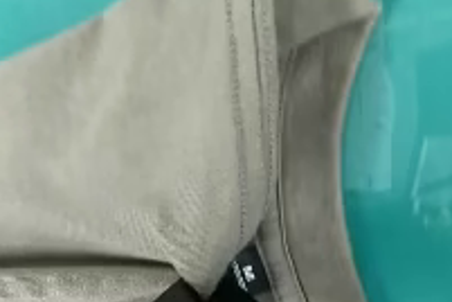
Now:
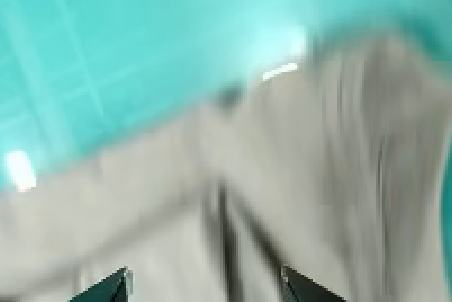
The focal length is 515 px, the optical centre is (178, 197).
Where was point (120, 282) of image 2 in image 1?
on the gripper
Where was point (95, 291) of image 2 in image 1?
on the gripper
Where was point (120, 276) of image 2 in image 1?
on the gripper
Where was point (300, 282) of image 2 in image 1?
on the gripper
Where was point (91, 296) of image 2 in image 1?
on the gripper
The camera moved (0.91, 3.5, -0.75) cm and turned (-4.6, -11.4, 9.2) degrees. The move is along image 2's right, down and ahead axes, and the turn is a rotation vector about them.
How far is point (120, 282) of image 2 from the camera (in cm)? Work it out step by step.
In image 1: it moves with the camera, so can't triangulate
Estimated depth ≈ 15.4 cm
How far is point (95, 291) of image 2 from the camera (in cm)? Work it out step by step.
In image 1: it moves with the camera, so can't triangulate
Estimated depth ≈ 14.6 cm
